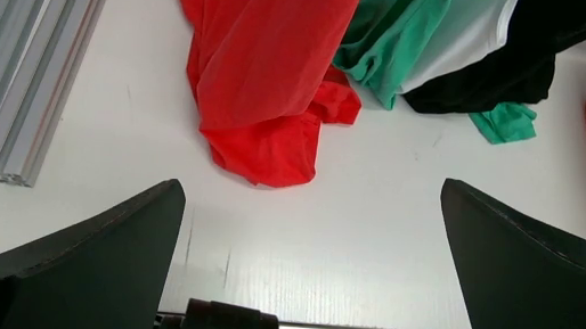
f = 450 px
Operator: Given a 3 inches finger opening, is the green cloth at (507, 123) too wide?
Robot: no
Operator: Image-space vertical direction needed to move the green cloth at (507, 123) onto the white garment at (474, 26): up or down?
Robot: up
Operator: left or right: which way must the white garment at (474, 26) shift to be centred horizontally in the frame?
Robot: left
